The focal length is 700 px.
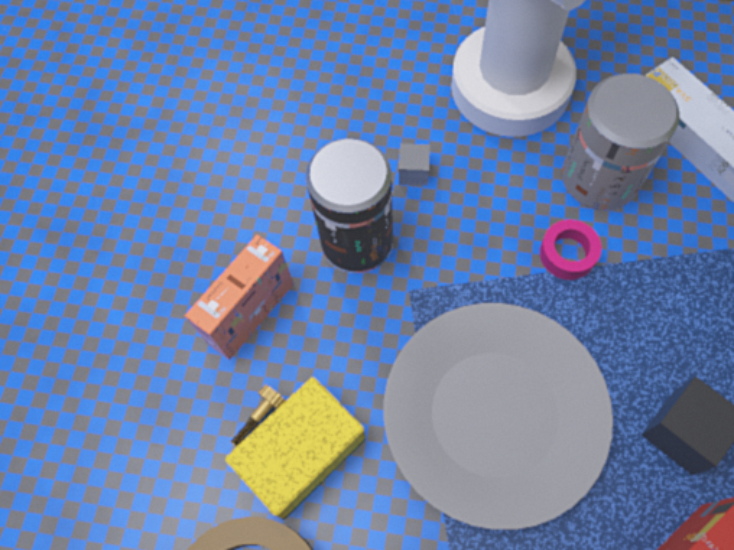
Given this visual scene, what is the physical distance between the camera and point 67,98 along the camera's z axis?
72.5 centimetres

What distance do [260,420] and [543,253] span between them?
0.284 m

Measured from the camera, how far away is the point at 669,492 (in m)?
0.544

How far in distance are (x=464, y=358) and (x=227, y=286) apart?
0.206 meters

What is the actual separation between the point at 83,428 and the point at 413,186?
36.0cm

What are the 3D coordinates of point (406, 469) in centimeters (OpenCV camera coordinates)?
(3.1, 15.2, 54.2)

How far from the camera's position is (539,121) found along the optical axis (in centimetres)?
66.4

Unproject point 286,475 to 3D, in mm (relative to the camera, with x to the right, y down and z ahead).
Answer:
(-60, 151, 524)

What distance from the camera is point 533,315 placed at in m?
0.588

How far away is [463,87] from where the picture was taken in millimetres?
669

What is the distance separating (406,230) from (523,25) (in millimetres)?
203

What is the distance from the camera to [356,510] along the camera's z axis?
21.68 inches

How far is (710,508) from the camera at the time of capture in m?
0.507

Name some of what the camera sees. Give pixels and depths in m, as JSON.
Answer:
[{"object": "cube", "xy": [695, 426], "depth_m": 0.516}, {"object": "can", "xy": [351, 204], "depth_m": 0.522}, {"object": "box", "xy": [731, 150], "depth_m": 0.625}, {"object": "sponge", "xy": [296, 448], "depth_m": 0.532}]

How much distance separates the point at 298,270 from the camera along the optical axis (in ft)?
2.088
